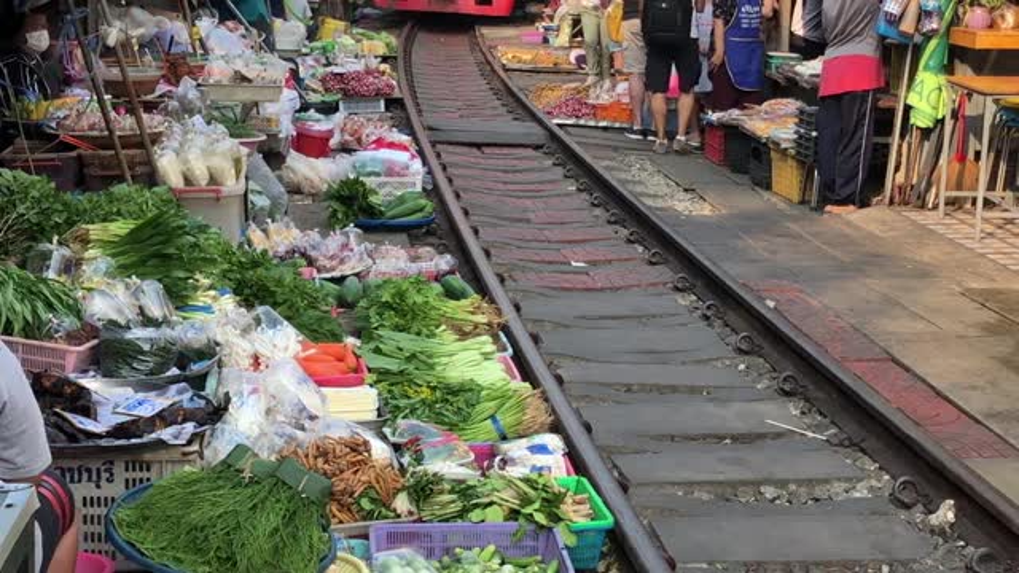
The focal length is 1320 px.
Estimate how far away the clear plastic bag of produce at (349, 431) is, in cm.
525.0
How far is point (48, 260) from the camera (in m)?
6.586
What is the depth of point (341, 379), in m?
5.949
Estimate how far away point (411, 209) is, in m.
9.867
